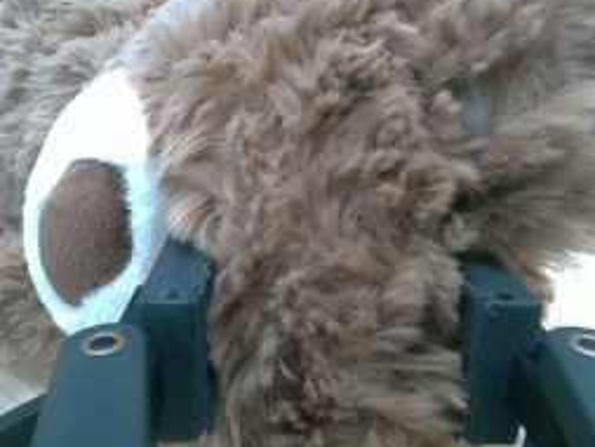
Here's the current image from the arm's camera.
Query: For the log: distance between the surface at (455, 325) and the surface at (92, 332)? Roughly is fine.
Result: Around 5 centimeters.
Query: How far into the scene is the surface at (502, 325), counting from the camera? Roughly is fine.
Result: Around 7 centimeters.
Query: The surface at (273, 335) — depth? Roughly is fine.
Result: Around 8 centimeters.
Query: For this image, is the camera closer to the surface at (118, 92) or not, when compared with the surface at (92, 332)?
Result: No.
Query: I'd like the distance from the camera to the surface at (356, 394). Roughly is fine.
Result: Around 8 centimeters.
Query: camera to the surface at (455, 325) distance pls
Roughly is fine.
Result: Around 8 centimeters.
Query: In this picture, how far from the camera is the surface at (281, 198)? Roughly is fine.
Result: Around 8 centimeters.
